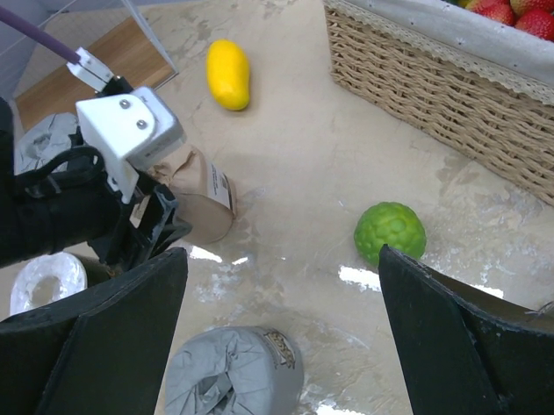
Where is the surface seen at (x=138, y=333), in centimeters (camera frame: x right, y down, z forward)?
(-4.1, 3.7, 10.2)

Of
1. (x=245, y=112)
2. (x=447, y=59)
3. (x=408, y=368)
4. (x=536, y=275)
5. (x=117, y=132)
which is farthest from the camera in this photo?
(x=245, y=112)

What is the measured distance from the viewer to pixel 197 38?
610 millimetres

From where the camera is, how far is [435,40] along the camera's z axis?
1.011 feet

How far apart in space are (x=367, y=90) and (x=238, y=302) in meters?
0.323

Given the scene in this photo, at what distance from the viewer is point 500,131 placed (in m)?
0.342

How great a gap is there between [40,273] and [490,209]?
20.54 inches

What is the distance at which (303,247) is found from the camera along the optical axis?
1.423 feet

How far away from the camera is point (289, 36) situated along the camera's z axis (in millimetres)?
556

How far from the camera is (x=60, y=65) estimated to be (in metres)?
0.678

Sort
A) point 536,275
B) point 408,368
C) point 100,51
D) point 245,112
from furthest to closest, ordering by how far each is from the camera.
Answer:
point 100,51 → point 245,112 → point 536,275 → point 408,368

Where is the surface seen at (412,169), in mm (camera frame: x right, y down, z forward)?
(170, -47, 429)

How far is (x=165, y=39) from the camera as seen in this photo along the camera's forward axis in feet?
2.076

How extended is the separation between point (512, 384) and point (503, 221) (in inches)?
15.20

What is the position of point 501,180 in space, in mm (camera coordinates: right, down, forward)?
(263, -32, 395)

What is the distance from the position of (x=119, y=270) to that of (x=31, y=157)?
26.7cm

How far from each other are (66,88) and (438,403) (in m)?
0.753

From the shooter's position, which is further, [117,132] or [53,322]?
[117,132]

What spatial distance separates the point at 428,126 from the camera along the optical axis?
0.424 metres

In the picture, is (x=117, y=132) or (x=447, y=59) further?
(x=447, y=59)

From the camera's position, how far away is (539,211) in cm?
37.4

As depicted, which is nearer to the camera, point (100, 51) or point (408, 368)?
point (408, 368)

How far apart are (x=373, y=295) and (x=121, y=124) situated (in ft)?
1.025
